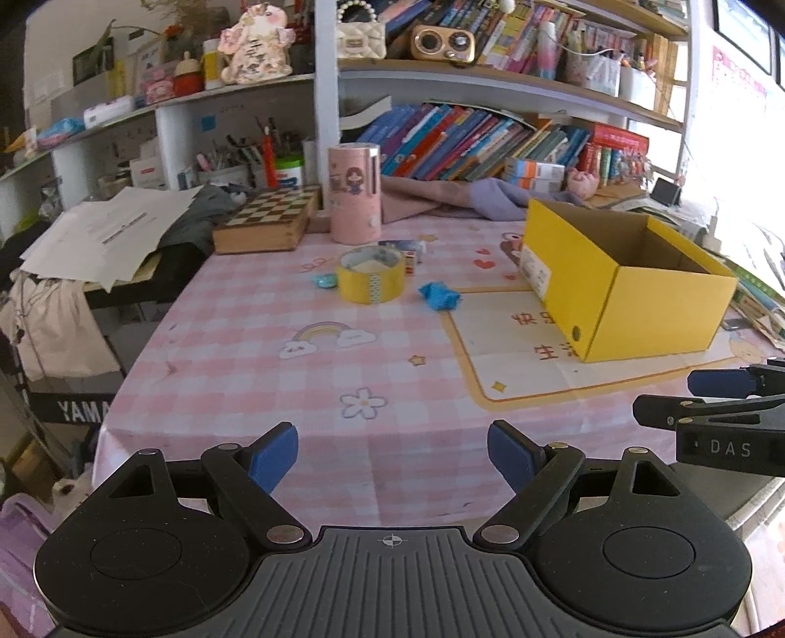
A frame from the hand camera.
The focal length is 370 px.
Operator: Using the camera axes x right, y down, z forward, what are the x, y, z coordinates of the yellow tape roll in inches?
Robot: (-1.1, -2.9, 16.5)
